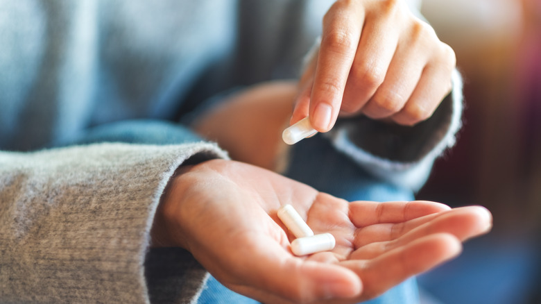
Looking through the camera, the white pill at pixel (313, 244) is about 27 cm away.
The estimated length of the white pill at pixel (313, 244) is 2 cm.
